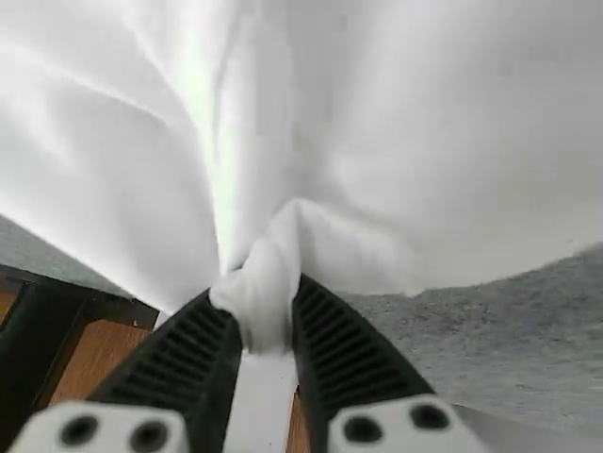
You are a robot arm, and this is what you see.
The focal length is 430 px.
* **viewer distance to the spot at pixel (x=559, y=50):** 3.5 inches
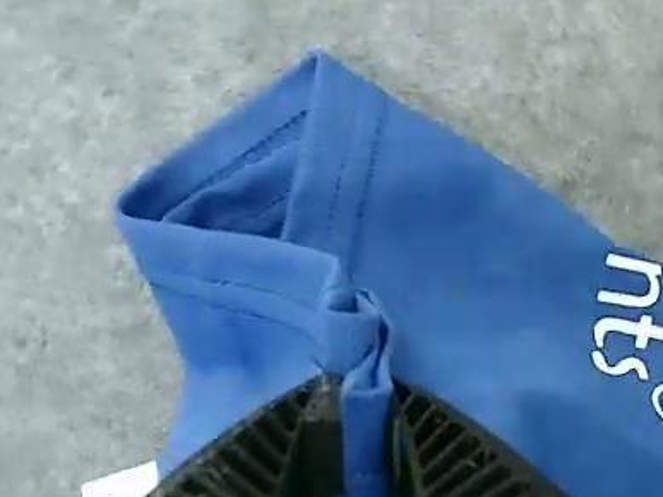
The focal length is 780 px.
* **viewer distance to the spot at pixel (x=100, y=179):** 7.9 inches
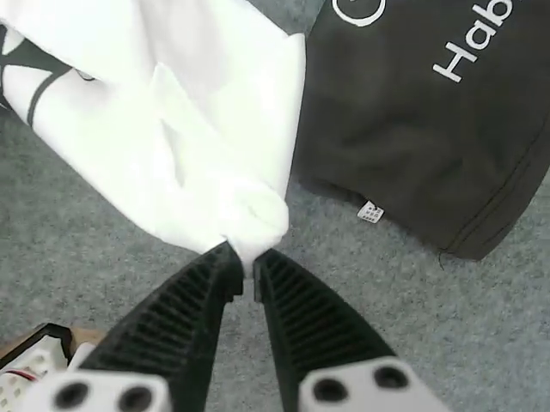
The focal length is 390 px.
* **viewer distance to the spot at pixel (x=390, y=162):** 9.1 inches
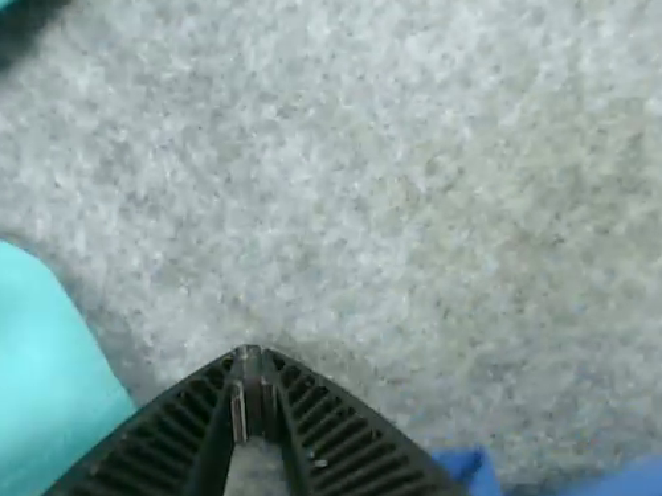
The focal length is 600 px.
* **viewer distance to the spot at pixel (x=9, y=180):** 4.3 inches
